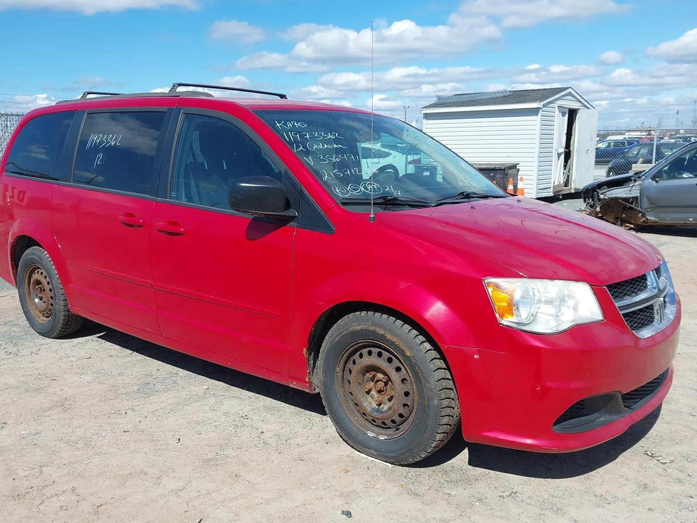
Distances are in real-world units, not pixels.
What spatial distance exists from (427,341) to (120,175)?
2629 millimetres

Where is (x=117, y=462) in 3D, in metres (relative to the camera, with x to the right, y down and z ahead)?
(-1.25, 1.09, 3.43)

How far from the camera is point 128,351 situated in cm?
524

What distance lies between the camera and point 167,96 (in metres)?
4.39

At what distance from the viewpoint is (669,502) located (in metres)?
3.01

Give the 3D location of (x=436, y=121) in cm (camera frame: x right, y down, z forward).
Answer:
(267, -422, 1939)

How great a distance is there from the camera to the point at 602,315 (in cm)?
296

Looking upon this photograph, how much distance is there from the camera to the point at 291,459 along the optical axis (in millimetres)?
3456

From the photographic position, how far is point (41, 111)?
5447 mm

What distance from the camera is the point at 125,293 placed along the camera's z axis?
450cm

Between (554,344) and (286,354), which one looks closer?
(554,344)

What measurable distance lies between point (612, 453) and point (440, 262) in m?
1.55

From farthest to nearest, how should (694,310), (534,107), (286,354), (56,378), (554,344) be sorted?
(534,107) → (694,310) → (56,378) → (286,354) → (554,344)

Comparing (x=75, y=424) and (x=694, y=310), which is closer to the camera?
(x=75, y=424)

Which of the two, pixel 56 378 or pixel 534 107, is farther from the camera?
pixel 534 107

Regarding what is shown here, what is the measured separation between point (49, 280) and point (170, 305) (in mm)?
1700

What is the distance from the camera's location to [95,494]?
122 inches

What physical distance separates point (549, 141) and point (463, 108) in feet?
8.61

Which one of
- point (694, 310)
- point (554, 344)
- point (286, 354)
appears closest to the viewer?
point (554, 344)

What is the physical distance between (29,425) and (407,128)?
3288 millimetres

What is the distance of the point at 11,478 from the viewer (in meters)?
3.28

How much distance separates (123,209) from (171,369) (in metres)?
1.28

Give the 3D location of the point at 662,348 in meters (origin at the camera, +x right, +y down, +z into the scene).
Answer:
(1.60, 0.44, 3.23)
